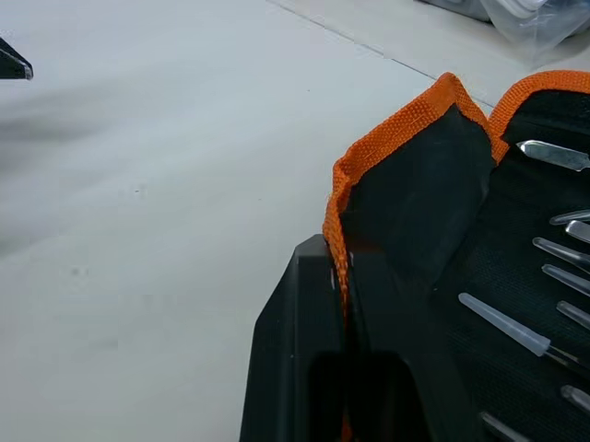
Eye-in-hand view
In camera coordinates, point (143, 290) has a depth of 12.3 cm.
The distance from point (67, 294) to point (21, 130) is 11.7 cm.
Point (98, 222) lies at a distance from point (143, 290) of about 4.1 cm.
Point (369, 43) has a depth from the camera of 26.7 cm.
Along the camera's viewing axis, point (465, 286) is 12.2 cm out.
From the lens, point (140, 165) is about 16.8 cm away.
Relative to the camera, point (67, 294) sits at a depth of 12.1 cm.
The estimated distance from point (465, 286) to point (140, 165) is 14.5 cm.
